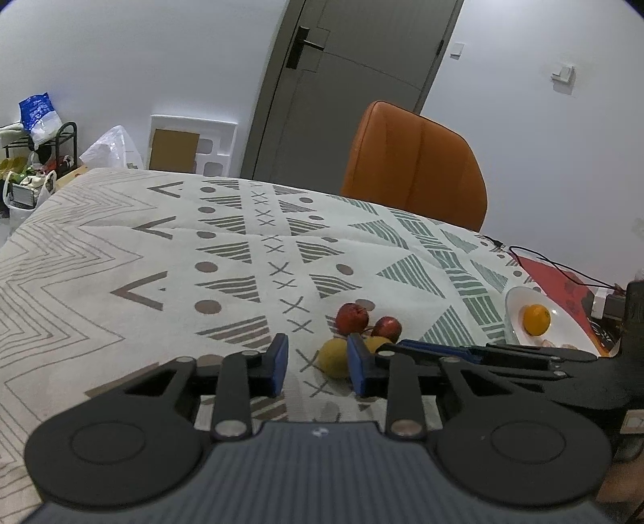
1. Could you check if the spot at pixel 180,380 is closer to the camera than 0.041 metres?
No.
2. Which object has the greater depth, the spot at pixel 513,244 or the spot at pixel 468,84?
The spot at pixel 468,84.
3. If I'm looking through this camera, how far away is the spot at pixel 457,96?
1.231 metres.
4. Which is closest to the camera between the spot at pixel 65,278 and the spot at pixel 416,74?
The spot at pixel 65,278.
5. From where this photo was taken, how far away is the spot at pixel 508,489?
0.035 metres.
